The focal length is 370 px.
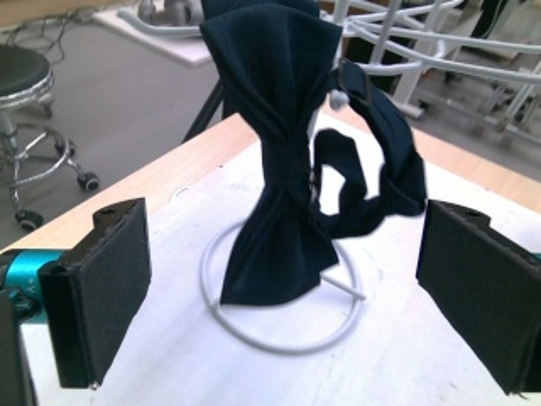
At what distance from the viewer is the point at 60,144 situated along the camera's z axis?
121.9 centimetres

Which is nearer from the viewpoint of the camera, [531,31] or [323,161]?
[323,161]

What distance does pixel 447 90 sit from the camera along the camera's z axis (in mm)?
2273

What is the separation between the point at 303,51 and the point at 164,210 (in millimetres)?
256

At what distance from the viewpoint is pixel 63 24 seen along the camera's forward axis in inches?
84.04

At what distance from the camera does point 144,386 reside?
0.231 meters

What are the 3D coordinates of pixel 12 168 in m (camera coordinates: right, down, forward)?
(-0.784, -0.106, 1.058)

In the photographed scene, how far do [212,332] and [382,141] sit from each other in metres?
0.194

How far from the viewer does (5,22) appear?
196.9 cm

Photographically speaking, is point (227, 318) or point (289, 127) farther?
point (227, 318)

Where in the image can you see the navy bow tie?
(283, 159)

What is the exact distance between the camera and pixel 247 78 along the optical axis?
116 millimetres

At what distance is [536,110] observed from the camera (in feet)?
7.213

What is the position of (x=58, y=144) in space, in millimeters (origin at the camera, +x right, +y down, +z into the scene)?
(-739, -203, 1224)

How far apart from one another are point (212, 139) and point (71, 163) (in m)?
0.874

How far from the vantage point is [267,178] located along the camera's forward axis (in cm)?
13.0

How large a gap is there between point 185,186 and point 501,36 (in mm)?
3468

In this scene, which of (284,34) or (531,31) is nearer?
(284,34)
